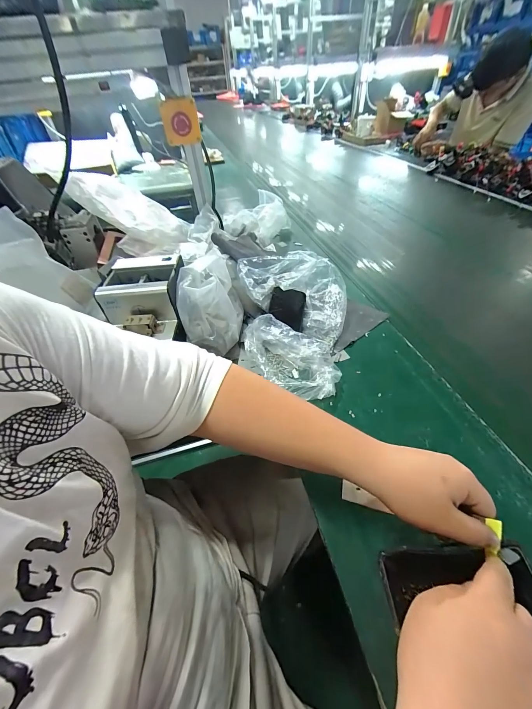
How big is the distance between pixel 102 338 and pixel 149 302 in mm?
237

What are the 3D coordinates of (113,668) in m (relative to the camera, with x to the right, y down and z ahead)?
(-0.108, 0.221, 0.197)

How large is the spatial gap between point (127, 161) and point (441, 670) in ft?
8.100

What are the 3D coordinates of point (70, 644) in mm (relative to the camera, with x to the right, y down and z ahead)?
(-125, 186, 180)

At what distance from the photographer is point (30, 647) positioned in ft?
0.536

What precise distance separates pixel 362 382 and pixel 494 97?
1.842 meters

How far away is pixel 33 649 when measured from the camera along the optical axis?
16.3 centimetres

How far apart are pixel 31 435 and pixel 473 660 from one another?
0.332m

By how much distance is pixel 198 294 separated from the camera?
464 millimetres

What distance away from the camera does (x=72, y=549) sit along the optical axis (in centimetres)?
21.5

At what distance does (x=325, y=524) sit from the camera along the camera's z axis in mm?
345

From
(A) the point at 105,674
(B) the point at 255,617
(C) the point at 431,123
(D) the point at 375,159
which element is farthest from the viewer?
(D) the point at 375,159

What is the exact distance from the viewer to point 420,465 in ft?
0.890

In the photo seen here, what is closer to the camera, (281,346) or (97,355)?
(97,355)

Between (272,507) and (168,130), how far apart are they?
78.5 cm

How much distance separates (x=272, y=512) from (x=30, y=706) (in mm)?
385

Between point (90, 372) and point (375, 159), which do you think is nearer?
point (90, 372)

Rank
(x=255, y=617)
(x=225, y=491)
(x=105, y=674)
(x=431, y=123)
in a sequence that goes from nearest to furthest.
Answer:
(x=105, y=674) → (x=255, y=617) → (x=225, y=491) → (x=431, y=123)

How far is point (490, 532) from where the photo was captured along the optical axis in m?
0.254

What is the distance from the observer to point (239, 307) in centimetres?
58.0

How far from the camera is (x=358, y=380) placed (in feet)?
1.622

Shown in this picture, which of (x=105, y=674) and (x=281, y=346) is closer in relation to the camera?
(x=105, y=674)

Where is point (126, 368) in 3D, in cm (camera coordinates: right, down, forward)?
(-13.6, 1.4, 27.5)
